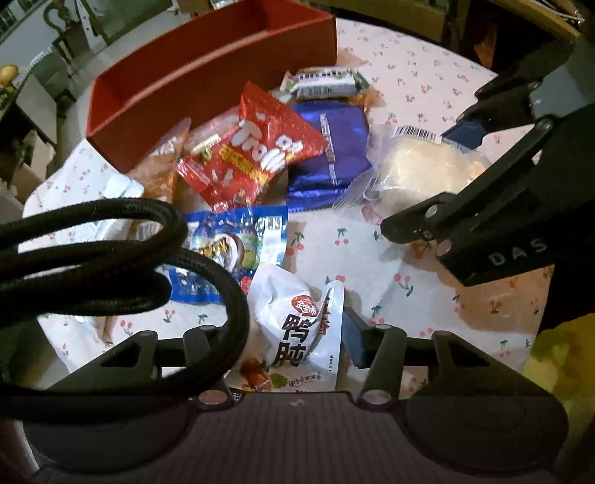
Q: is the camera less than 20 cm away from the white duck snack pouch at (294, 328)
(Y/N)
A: Y
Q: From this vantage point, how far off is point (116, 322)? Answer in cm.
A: Approximately 18.8 cm.
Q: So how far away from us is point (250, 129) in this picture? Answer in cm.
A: About 18.4 cm from the camera.
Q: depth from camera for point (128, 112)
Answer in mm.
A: Estimated at 199 mm.
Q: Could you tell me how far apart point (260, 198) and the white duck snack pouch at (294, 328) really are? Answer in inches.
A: It's about 3.8 in.
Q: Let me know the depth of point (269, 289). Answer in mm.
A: Somewhere near 151 mm.
